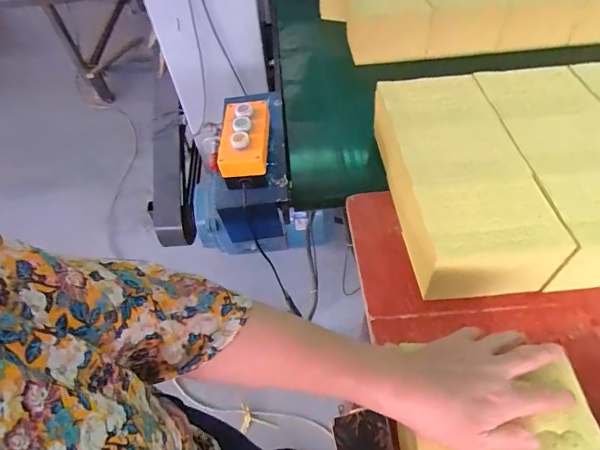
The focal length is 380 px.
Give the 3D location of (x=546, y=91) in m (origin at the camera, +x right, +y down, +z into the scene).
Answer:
(0.386, -0.209, 0.599)

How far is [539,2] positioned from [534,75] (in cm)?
38.0

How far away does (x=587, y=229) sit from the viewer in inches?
18.45

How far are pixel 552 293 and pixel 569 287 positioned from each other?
25 mm

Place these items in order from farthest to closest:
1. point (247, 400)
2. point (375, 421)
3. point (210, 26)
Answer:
point (247, 400)
point (210, 26)
point (375, 421)

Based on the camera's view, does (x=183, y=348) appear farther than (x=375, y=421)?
No

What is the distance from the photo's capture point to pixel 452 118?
566 mm

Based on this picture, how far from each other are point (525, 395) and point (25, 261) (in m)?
0.379

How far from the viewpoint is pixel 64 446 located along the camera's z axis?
0.194m

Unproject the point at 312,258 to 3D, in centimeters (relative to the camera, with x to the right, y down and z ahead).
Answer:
(4.2, 11.5, 130.5)

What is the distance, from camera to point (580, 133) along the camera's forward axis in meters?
0.549

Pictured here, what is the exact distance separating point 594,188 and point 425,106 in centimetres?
24.9

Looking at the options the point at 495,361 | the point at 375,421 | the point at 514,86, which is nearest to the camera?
the point at 495,361

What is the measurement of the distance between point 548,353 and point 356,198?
35.0 cm

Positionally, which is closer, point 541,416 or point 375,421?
point 541,416

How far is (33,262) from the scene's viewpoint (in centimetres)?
22.4

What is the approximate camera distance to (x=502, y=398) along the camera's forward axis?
311 mm

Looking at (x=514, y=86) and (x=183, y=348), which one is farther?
(x=514, y=86)

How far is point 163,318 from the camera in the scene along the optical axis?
309mm

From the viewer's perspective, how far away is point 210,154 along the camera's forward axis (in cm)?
124.9

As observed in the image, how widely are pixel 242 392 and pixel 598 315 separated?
3.380ft

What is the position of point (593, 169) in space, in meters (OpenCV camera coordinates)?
(0.392, -0.074, 0.510)

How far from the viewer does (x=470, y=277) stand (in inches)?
18.90
